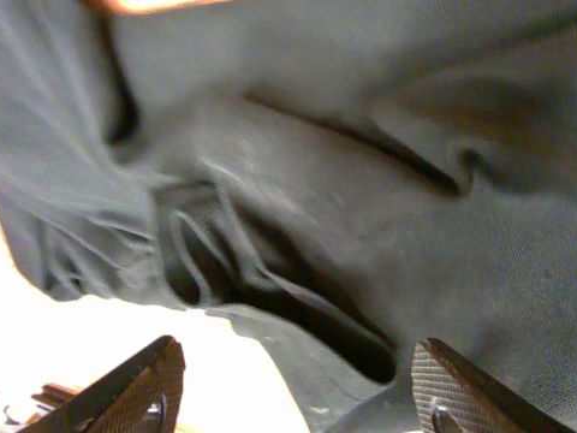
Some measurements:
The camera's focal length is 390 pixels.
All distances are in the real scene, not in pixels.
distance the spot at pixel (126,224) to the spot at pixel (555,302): 0.21 m
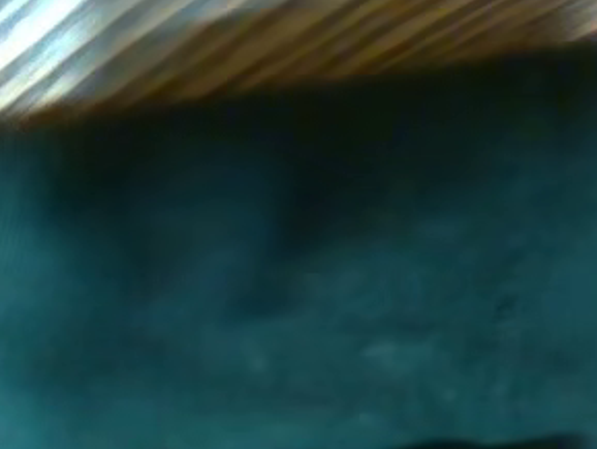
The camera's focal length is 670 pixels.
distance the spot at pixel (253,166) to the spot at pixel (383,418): 0.05 m
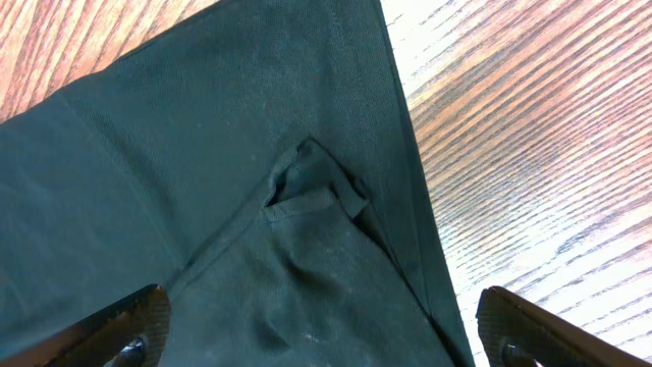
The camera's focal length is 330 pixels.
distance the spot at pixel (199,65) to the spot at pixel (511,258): 0.19 m
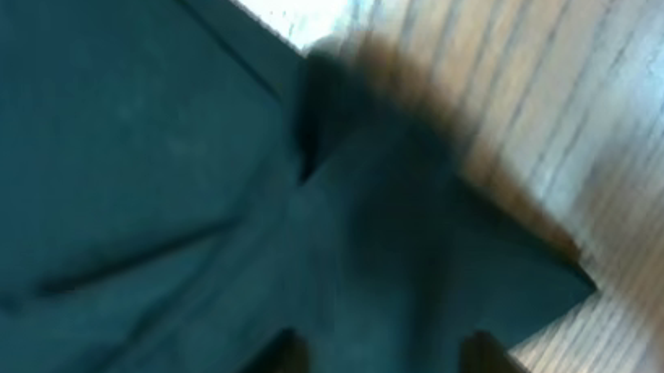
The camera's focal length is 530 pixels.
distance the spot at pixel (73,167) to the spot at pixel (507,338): 0.17 m
